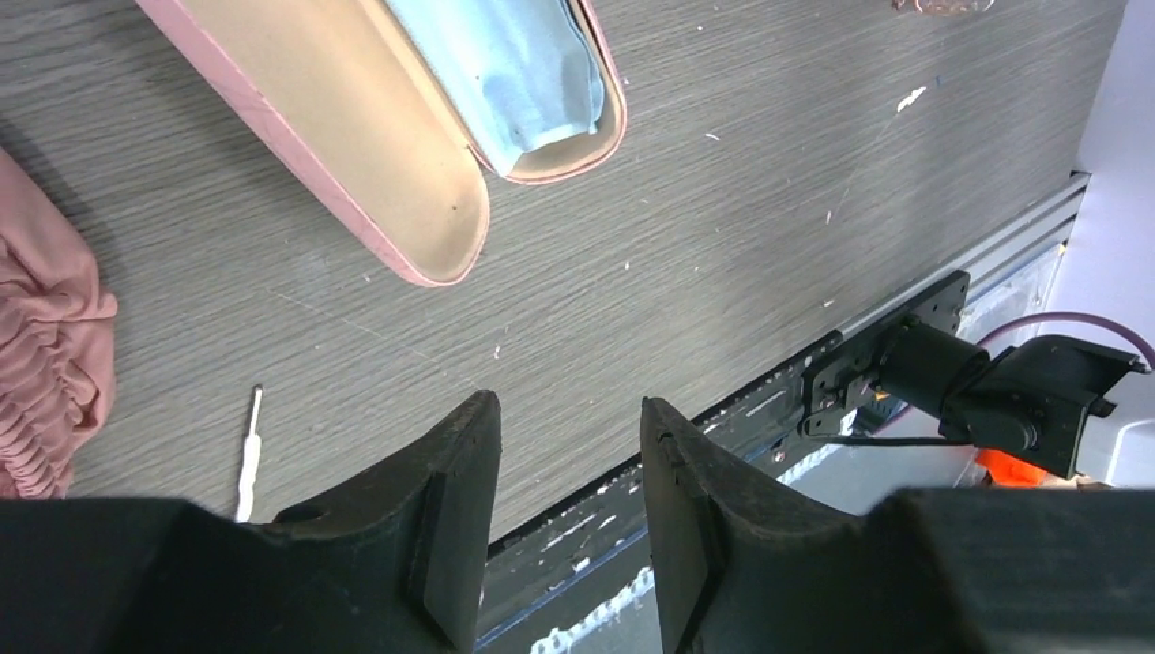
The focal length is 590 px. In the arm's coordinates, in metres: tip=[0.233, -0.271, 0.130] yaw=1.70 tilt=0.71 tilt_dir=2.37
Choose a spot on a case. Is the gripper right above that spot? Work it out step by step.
Case: pixel (311, 64)
Spot straight below the gripper: (411, 270)
Error right in the picture ≈ -0.025 m
Error up in the picture ≈ 0.076 m
Picture right, in the arm's axes = (cos(yaw), sin(yaw)) = (cos(1.70), sin(1.70)) = (-0.129, 0.992)
Picture up, in the arm's axes = (-sin(yaw), cos(yaw)) = (-0.992, -0.129)
Move = error right × picture right + error up × picture up = -0.025 × (-0.129, 0.992) + 0.076 × (-0.992, -0.129) = (-0.072, -0.035) m
Goal = tip + move = (0.233, -0.271) + (-0.072, -0.035) = (0.161, -0.306) m
Distance to move = √((-0.072)² + (-0.035)²) = 0.080 m
Lined up (within 0.02 m)? 0.080 ≥ 0.02, so no
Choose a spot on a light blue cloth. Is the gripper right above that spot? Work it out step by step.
Light blue cloth: pixel (503, 48)
Spot straight below the gripper: (411, 270)
Error right in the picture ≈ 0.035 m
Error up in the picture ≈ 0.080 m
Picture right, in the arm's axes = (cos(yaw), sin(yaw)) = (cos(1.70), sin(1.70)) = (-0.129, 0.992)
Picture up, in the arm's axes = (-sin(yaw), cos(yaw)) = (-0.992, -0.129)
Move = error right × picture right + error up × picture up = 0.035 × (-0.129, 0.992) + 0.080 × (-0.992, -0.129) = (-0.084, 0.024) m
Goal = tip + move = (0.233, -0.271) + (-0.084, 0.024) = (0.149, -0.247) m
Distance to move = √((-0.084)² + 0.024²) = 0.087 m
Lined up (within 0.02 m)? 0.087 ≥ 0.02, so no
